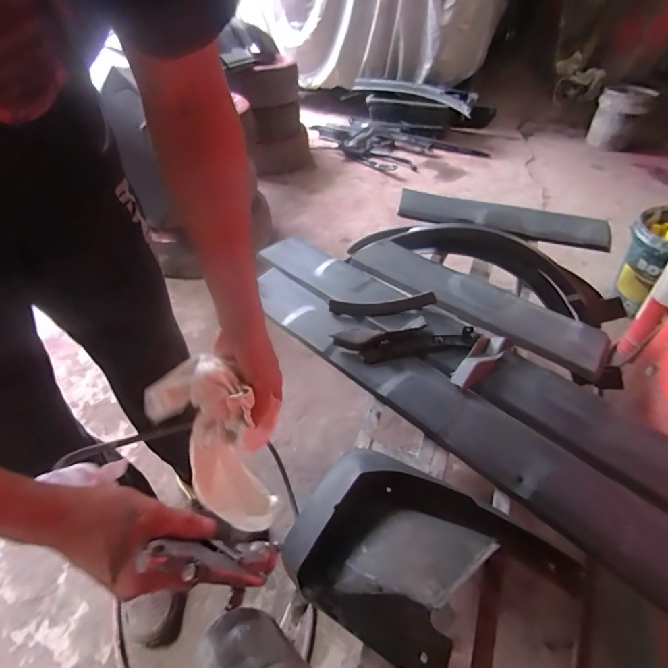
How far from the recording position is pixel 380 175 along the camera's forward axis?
223.9cm

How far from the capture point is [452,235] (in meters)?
1.08

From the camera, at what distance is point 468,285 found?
0.96 meters

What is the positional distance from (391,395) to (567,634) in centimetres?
56.6

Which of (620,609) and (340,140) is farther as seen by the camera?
(340,140)

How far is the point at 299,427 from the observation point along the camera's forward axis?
3.307 feet

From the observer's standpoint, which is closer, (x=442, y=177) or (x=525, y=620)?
(x=525, y=620)

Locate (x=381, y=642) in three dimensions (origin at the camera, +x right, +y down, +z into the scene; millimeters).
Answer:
(59, 380, 484)

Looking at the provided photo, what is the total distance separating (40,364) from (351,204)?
1.82 m

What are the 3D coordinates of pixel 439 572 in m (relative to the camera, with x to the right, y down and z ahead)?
(0.134, 0.303, 0.498)

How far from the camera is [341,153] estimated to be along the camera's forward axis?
2.39m

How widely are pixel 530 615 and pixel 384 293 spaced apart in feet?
2.37

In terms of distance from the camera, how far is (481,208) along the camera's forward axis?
1129 mm

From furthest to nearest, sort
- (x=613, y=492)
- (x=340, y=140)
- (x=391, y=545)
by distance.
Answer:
(x=340, y=140), (x=613, y=492), (x=391, y=545)

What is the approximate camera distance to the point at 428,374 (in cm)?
77.2

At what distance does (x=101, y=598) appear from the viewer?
814mm

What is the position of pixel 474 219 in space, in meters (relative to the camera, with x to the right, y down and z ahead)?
(0.391, -0.319, 1.096)

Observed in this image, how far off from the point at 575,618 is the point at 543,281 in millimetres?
706

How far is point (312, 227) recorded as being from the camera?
1.99 metres

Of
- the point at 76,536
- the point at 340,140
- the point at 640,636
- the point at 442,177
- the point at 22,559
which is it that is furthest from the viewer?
the point at 340,140

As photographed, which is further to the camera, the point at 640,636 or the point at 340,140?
the point at 340,140

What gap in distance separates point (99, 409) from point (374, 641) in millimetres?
1009

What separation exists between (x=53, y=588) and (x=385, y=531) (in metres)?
0.76
